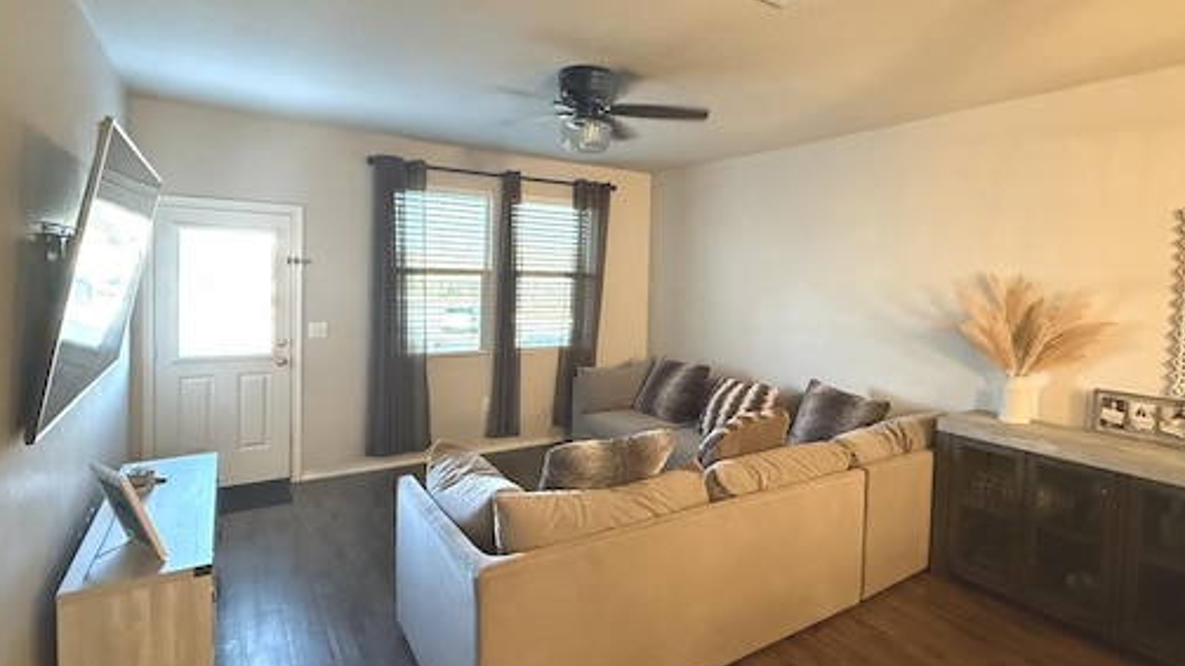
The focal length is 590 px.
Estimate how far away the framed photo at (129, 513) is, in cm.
197.8
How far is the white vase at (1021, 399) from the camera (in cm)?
299.6
